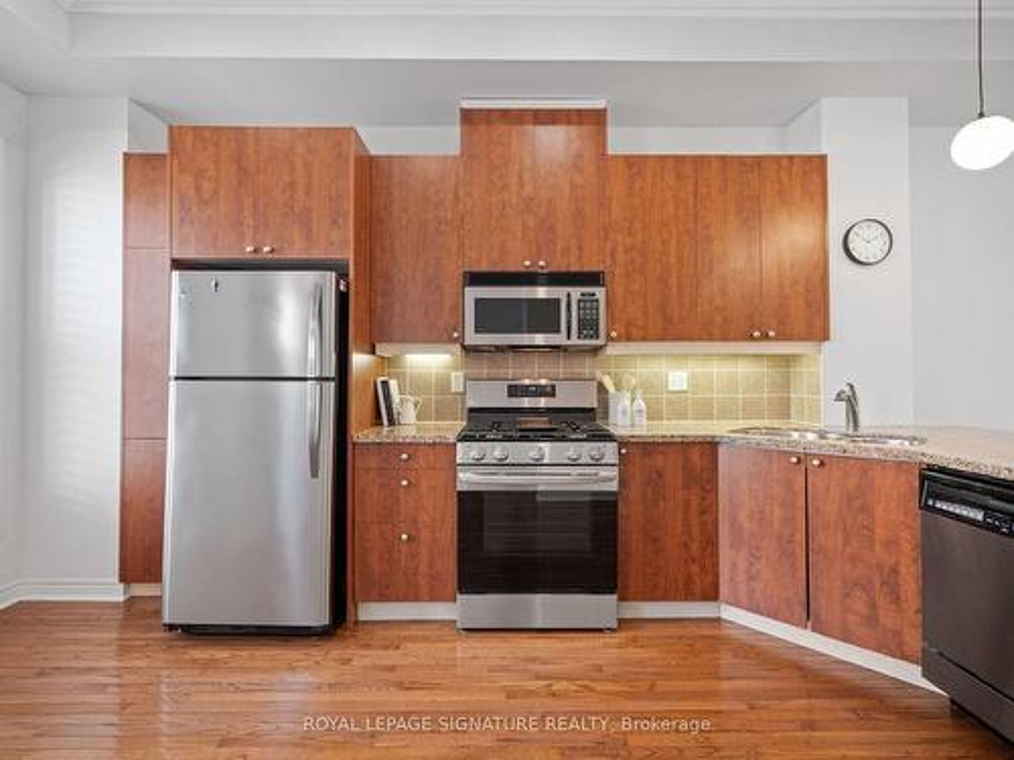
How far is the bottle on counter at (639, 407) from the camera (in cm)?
371.1
